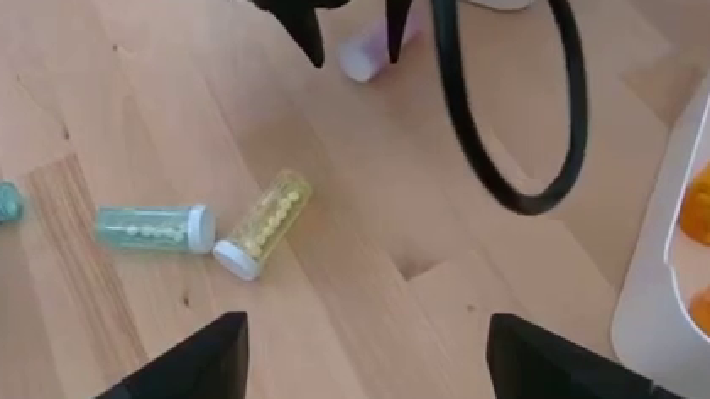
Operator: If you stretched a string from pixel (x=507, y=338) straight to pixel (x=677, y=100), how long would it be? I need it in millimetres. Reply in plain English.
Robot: My estimate is 320 mm.
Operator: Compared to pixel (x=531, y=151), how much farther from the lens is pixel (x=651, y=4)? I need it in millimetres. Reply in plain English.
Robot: 56 mm behind.
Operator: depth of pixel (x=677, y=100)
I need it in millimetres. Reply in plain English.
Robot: 354 mm.
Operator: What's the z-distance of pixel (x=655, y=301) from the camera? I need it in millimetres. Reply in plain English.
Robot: Close to 237 mm.
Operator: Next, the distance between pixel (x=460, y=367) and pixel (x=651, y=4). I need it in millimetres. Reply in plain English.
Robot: Around 289 mm.
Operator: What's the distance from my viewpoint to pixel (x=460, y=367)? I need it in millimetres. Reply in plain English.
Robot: 276 mm or so.
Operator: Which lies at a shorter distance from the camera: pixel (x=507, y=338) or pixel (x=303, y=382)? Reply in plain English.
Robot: Looks like pixel (x=507, y=338).
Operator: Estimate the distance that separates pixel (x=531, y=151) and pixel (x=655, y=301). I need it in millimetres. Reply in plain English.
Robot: It's about 126 mm.
